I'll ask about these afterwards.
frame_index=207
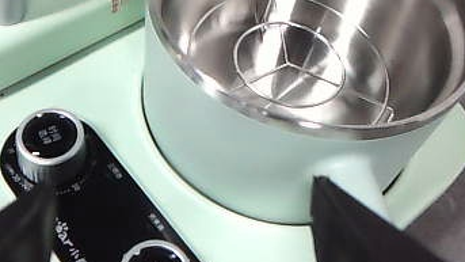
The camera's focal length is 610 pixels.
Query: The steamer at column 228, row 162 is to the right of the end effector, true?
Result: Yep
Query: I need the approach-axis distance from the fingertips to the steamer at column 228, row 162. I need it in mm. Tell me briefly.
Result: About 133 millimeters, forward only.
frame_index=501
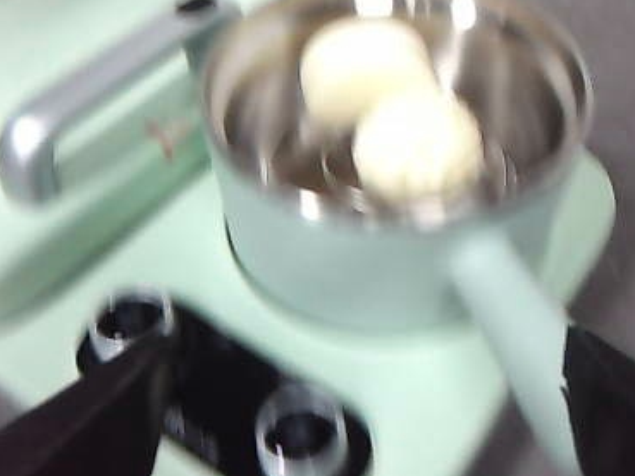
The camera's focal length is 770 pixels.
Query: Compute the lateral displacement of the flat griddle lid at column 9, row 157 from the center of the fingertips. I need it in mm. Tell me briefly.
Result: Maybe 142 millimeters to the left.
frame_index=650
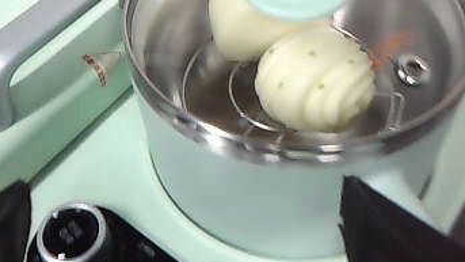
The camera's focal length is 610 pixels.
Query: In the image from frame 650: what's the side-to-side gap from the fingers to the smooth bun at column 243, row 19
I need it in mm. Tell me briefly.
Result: 31 millimeters to the right, approximately.
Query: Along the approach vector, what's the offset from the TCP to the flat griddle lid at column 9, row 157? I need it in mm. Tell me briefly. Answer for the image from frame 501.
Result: 188 millimeters from the fingertips.
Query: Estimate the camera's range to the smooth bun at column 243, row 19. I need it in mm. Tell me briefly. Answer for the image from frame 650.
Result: Somewhere near 313 millimeters.
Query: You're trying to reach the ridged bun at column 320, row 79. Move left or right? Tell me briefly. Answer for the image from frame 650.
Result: Hmm, right.
